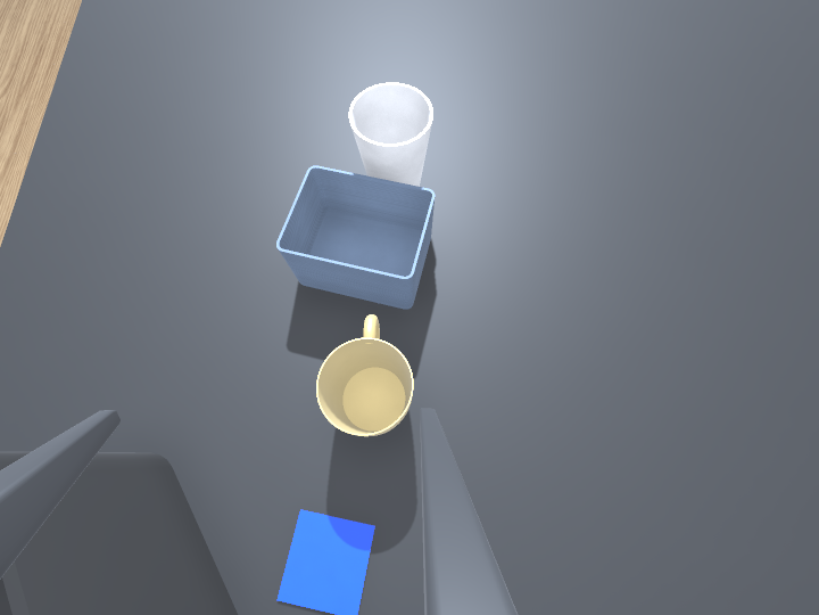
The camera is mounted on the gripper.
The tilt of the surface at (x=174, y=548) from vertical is 0°.
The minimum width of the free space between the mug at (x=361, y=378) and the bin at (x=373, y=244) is 3 cm.
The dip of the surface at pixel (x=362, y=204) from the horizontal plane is 90°.
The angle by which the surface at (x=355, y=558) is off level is 0°.
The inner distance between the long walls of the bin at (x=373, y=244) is 9 cm.
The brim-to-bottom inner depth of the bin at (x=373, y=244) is 7 cm.
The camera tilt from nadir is 21°.
